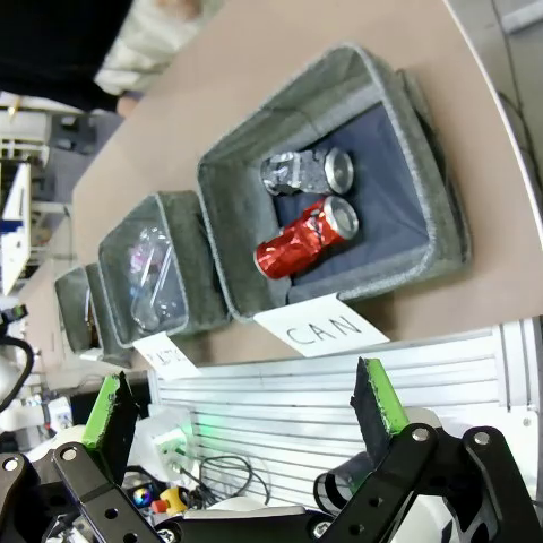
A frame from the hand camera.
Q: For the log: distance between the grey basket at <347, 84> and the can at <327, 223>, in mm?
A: 152 mm
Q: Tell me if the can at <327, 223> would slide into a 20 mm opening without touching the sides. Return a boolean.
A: false
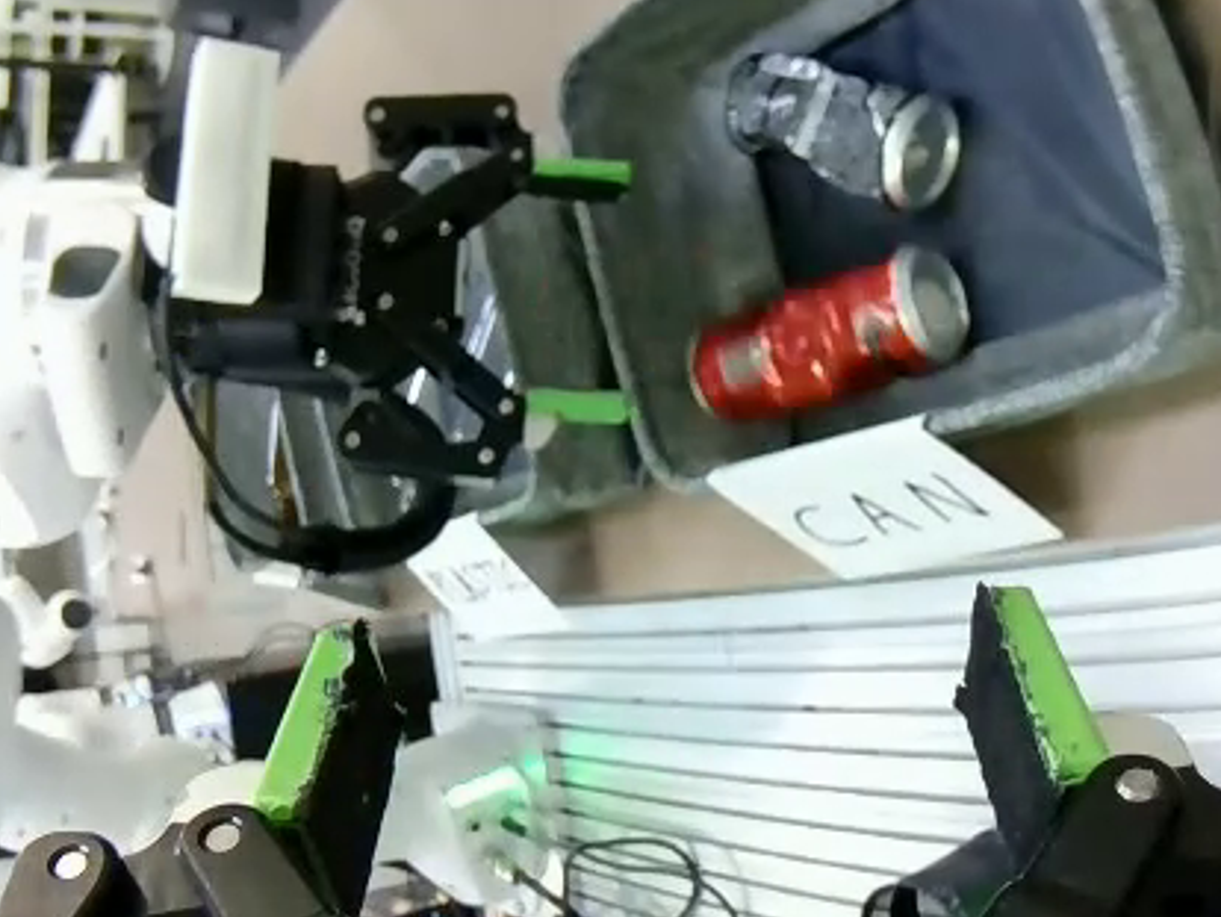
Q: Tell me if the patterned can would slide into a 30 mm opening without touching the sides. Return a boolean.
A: false
